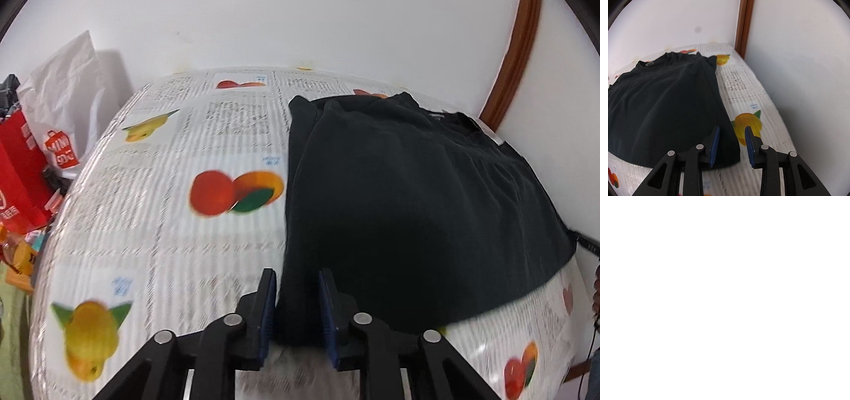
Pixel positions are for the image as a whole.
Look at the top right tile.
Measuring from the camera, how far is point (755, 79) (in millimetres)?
247

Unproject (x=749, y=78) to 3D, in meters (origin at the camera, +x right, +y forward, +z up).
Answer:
(0.053, 0.244, 0.050)

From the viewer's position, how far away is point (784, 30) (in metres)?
0.20

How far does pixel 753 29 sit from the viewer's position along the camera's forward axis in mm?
341

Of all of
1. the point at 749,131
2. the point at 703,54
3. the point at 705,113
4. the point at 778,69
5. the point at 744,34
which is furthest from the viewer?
the point at 744,34

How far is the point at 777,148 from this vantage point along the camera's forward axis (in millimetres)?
137

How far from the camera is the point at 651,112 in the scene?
0.407ft

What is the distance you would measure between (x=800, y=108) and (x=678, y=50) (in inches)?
19.75

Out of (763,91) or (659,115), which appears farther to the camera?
(763,91)

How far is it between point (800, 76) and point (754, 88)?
0.409ft

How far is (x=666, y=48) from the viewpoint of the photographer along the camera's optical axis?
37.4 centimetres

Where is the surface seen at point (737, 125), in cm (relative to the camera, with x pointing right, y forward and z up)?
(1.4, 15.9, -4.7)

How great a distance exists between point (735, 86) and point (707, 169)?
17.2 cm

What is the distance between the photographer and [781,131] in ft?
0.52

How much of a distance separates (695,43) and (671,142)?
45.5 centimetres

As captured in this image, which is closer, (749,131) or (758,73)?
(749,131)

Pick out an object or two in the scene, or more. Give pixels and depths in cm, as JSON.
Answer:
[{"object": "wall", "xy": [801, 67], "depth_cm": 18.4}]

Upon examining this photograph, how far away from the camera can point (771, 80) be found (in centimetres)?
30.7
